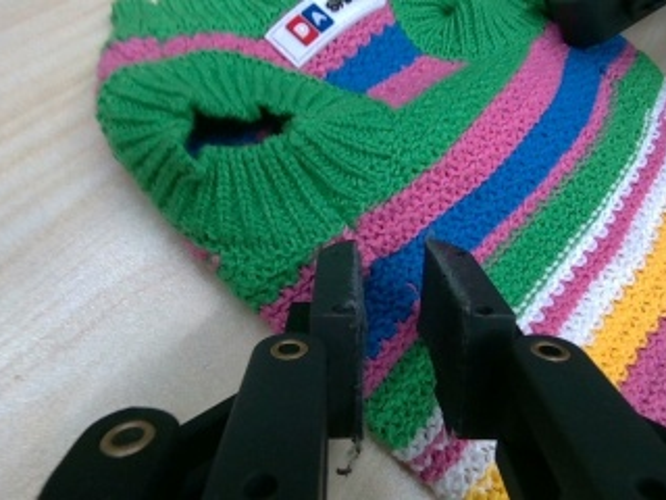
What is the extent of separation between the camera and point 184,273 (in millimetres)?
110

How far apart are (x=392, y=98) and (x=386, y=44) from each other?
0.91 inches

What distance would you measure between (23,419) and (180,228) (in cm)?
5.1

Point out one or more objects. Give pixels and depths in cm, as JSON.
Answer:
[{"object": "sweater", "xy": [535, 157], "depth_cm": 11.8}]

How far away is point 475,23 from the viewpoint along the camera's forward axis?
138 mm

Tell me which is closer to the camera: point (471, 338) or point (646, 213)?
point (471, 338)

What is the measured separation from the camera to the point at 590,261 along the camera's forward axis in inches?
4.35

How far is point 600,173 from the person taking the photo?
4.88 inches

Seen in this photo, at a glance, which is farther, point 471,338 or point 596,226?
point 596,226

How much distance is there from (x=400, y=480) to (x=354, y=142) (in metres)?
0.071

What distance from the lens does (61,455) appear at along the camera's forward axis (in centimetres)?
9.4

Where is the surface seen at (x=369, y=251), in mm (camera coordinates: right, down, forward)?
(8, 0, 97)

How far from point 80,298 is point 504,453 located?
93 mm

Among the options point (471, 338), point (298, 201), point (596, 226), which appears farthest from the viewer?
point (596, 226)

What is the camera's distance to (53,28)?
125 mm

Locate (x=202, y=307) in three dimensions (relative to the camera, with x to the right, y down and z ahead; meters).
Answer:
(-0.031, 0.014, 0.108)

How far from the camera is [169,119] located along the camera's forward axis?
92 mm

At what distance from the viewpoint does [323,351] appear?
67 mm
